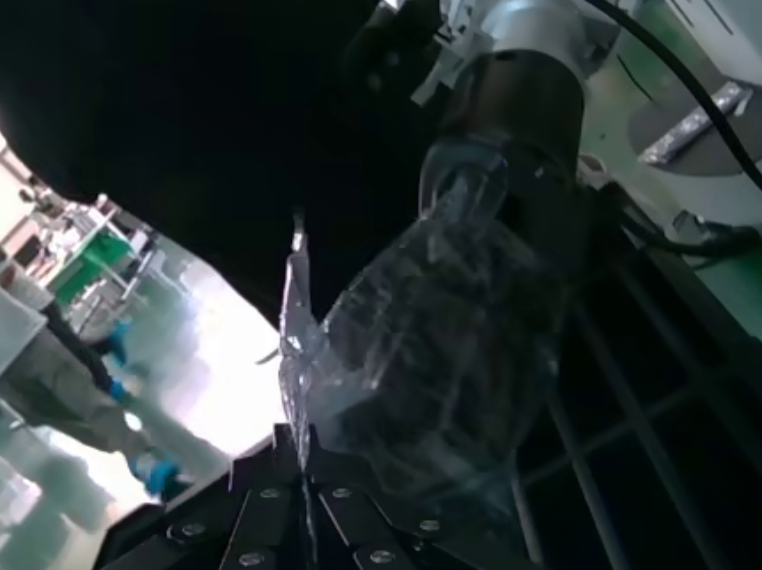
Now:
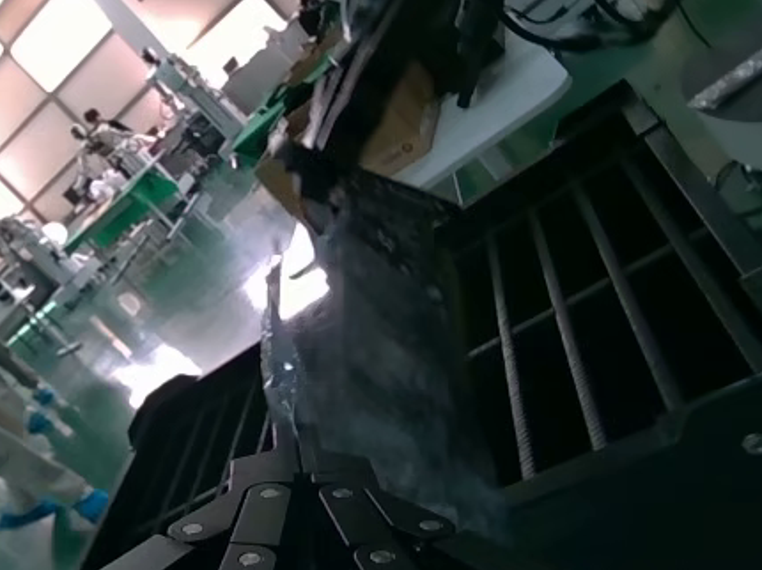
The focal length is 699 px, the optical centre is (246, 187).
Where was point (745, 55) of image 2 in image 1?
[688, 109]
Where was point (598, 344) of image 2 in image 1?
[627, 505]
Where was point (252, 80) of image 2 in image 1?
hidden
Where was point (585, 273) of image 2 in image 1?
[597, 408]
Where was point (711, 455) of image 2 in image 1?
out of view
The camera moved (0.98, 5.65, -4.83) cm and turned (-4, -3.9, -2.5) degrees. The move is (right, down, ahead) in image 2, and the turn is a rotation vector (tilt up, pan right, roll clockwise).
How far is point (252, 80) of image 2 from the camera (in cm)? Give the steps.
In image 1: hidden, so can't triangulate
Depth ≈ 727.6 cm
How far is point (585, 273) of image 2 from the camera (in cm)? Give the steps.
In image 1: (597, 408)
Lens distortion: small
Without the rotation = (597, 408) rotated by (4, 3.9, 2.5) degrees = (641, 379)
Disparity in y = 379 - 273 = 106 px
Pixels from centre = 379 - 187 = 192 px
Depth = (focal length × move down - pixels from centre × move ahead) / disparity = (699 × 5.65 - 192 × (-4.83)) / 106 = (3949.35 - (-927.36)) / 106 = 4876.71 / 106 = 46.0 cm
